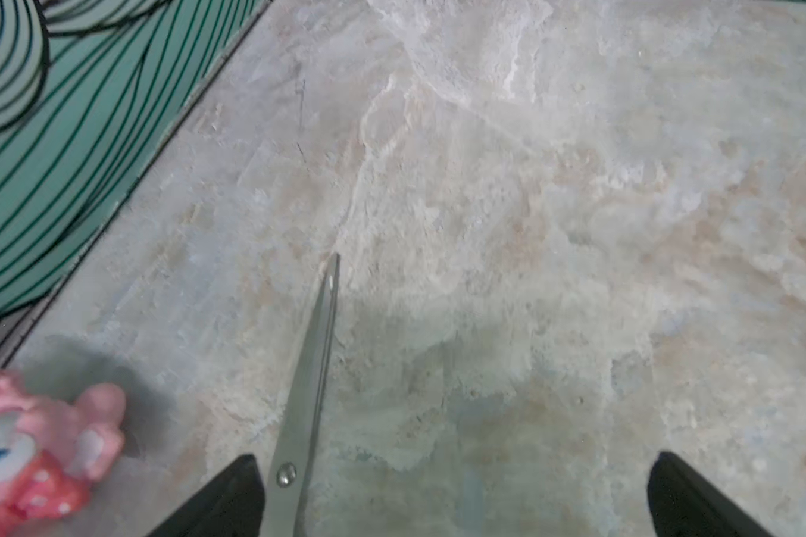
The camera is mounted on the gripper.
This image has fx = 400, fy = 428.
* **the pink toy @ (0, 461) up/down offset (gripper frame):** 2.8 centimetres down.
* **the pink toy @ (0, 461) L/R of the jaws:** Left.
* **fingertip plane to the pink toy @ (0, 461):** 2.4 centimetres.
